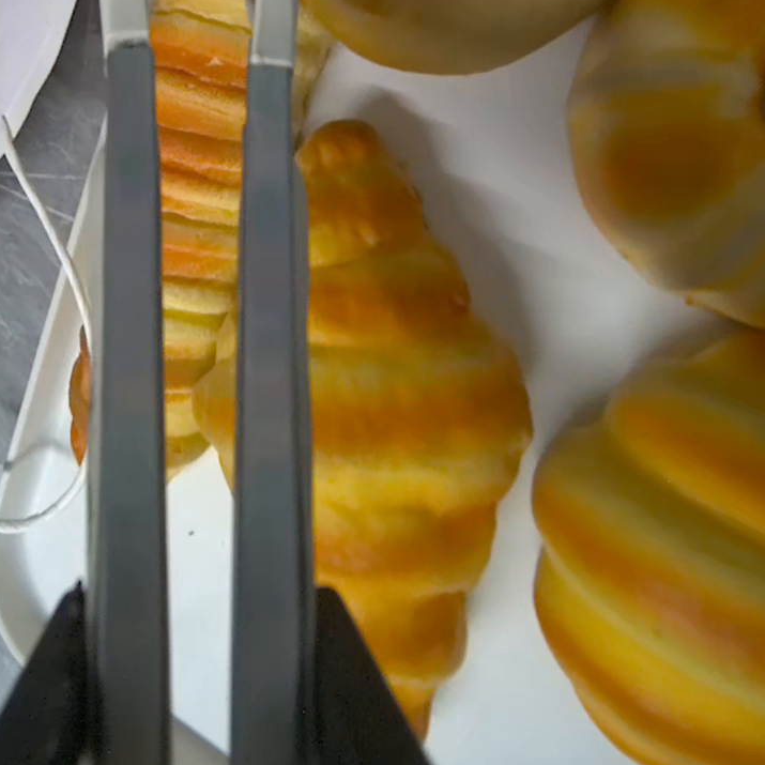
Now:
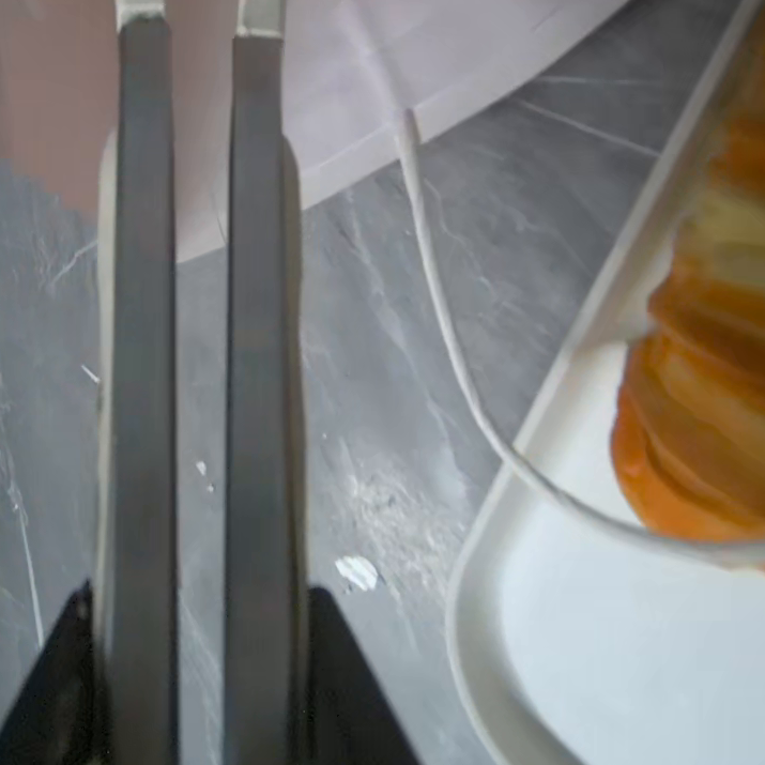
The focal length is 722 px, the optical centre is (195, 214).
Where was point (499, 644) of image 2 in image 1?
[26, 585]
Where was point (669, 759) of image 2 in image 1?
hidden
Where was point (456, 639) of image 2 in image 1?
out of view
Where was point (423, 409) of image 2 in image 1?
out of view
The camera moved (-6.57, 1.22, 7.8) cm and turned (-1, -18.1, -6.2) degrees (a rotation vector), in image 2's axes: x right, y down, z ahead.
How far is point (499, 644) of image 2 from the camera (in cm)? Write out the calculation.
In image 1: (26, 585)
Lens distortion: small, but non-square pixels can throw off triangulation
Depth: about 17.9 cm
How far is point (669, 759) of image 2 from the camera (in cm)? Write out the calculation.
In image 1: hidden, so can't triangulate
Depth: about 15.6 cm
